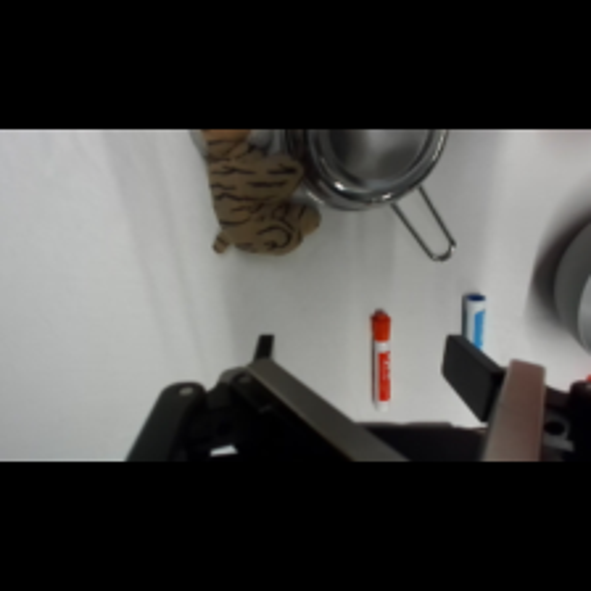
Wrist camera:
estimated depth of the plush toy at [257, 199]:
9.1 in
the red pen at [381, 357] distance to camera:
13.9 in
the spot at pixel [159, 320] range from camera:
13.3 in
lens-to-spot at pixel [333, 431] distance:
3.1 in
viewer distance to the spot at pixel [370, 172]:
9.3 in
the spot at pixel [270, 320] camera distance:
13.5 in
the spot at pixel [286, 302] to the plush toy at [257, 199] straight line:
5.0 in
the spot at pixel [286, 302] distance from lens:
13.1 in
